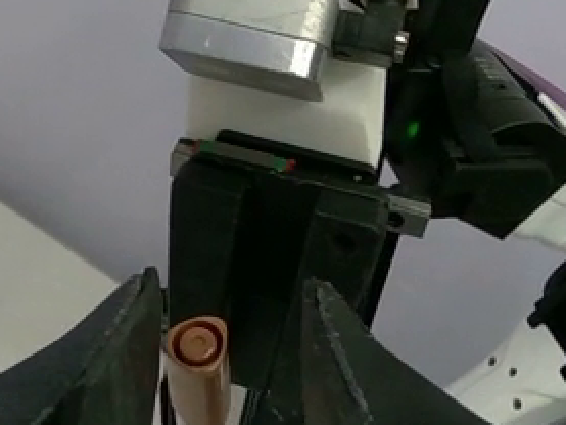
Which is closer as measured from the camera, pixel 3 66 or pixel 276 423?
pixel 276 423

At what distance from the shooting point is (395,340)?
2.967 ft

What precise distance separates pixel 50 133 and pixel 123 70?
0.112 metres

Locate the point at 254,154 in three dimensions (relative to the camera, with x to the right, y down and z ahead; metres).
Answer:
(-0.009, -0.018, 0.240)

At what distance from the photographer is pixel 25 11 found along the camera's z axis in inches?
30.64

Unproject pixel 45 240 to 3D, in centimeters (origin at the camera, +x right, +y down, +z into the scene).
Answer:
(-24.8, 2.9, 83.0)

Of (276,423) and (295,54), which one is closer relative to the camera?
(295,54)

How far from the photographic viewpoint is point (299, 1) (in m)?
0.194

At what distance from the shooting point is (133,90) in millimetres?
804

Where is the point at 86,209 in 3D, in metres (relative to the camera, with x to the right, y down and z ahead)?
(-0.215, -0.003, 0.871)

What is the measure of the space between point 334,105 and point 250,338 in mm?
80

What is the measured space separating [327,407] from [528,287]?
81.3cm

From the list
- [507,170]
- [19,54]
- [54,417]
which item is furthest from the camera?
[19,54]

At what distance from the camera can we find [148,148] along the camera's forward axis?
2.727 ft

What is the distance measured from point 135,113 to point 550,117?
0.538 meters

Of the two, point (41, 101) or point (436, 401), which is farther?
point (41, 101)

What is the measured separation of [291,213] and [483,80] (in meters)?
0.141

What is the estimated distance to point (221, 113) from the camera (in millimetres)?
240

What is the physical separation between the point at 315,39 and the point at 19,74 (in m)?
0.682

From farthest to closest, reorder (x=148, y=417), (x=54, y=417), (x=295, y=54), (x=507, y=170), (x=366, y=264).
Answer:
(x=507, y=170) > (x=366, y=264) > (x=295, y=54) > (x=148, y=417) > (x=54, y=417)

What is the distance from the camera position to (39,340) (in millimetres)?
727

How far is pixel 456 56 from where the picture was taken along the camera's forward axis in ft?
1.025

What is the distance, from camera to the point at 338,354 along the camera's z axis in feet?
0.341
